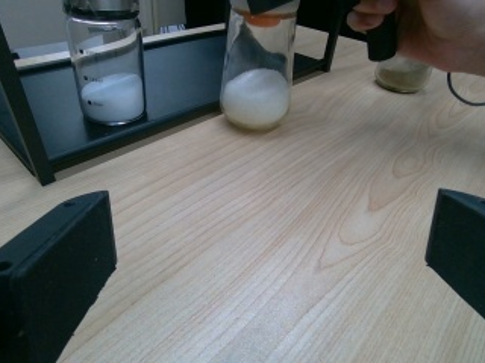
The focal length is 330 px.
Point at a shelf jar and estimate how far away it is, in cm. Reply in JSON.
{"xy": [105, 71], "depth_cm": 26.1}
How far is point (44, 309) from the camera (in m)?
0.063
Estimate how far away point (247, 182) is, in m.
0.254
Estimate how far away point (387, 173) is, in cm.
27.7
